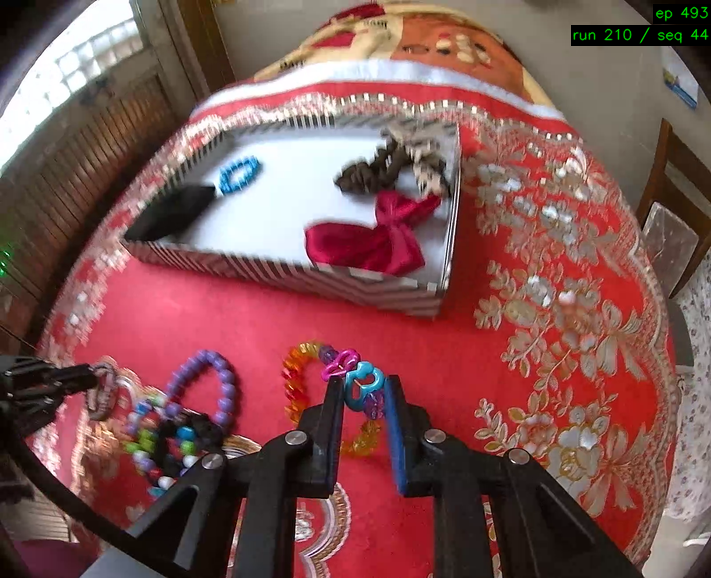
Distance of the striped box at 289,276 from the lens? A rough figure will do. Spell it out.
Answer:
Seventeen centimetres
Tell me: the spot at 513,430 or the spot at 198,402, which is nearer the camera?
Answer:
The spot at 513,430
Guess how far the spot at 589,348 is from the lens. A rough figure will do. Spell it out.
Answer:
Fifteen centimetres
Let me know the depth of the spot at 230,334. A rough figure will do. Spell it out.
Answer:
Eighteen centimetres
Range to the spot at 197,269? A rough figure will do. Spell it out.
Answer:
Twenty-one centimetres
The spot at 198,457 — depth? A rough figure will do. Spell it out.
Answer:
Thirteen centimetres
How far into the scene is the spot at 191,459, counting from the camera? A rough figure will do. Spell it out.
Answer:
Twelve centimetres
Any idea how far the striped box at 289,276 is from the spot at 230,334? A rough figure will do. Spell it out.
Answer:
Six centimetres
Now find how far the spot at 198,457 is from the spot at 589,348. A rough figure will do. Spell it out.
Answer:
Twenty-seven centimetres
